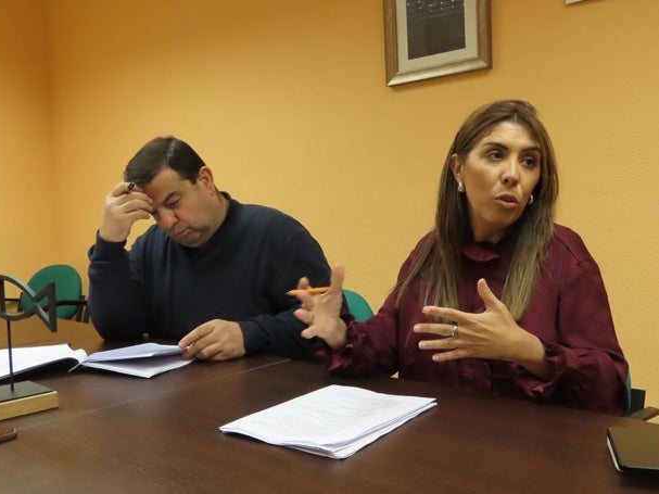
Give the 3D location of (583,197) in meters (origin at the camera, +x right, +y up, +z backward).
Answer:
(0.89, 0.18, -2.15)

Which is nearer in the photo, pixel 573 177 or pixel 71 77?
pixel 573 177

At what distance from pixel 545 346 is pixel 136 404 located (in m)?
0.77

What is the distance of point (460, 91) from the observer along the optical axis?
2385mm

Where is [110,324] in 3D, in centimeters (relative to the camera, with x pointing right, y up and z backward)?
(-65, -23, -180)

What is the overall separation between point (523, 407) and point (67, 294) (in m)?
3.24

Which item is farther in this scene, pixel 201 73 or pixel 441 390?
pixel 201 73

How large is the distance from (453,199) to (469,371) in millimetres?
426

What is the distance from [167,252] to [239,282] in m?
0.29

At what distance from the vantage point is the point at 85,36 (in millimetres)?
4030

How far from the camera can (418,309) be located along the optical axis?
147 cm

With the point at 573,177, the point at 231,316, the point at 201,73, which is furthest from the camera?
the point at 201,73

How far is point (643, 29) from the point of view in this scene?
1.98m

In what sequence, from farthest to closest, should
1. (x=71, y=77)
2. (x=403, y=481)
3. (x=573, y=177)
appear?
(x=71, y=77), (x=573, y=177), (x=403, y=481)

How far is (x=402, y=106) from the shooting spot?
8.38 ft

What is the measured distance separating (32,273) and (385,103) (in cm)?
293

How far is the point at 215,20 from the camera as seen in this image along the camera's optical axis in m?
3.24

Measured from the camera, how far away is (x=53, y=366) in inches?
55.8

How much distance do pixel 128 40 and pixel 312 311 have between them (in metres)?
3.03

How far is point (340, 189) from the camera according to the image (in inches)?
110

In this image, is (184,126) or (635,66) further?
(184,126)

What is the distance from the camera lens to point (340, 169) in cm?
278

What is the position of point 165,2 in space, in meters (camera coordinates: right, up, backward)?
(-0.94, 1.41, -3.50)
